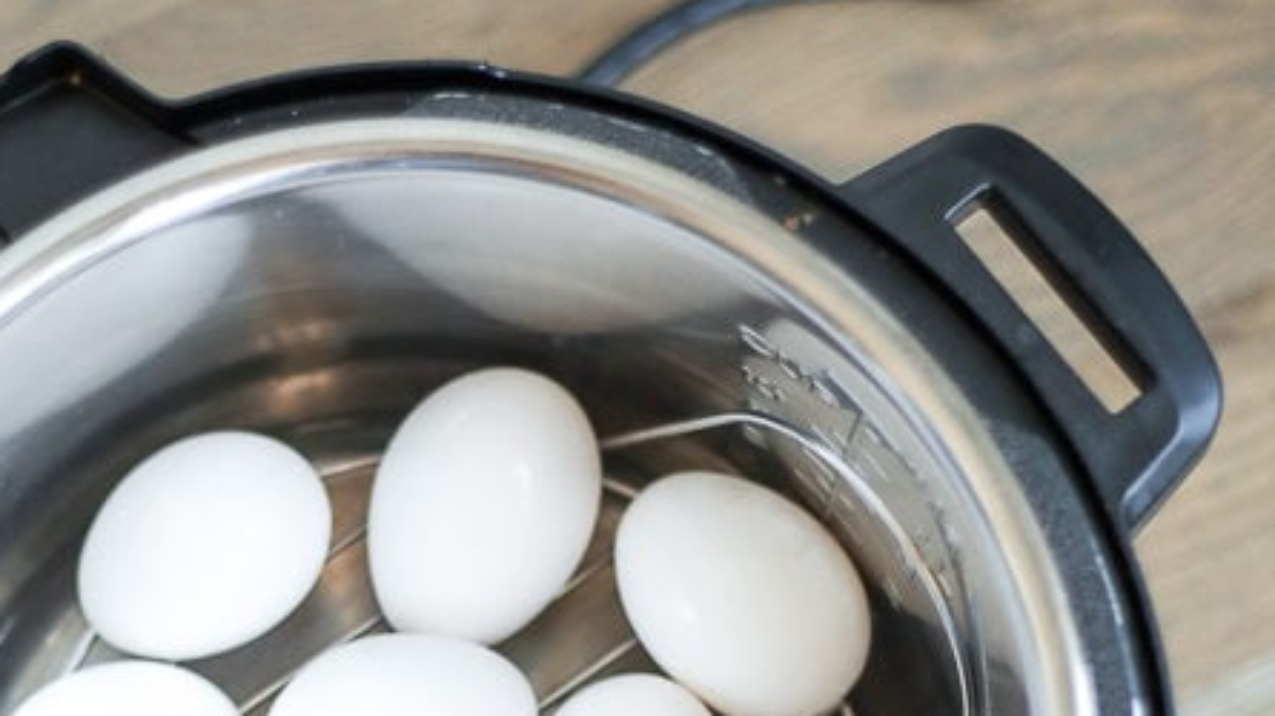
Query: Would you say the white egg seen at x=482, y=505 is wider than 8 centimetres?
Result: No.
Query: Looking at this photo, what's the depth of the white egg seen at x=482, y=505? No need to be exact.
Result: 74 centimetres.
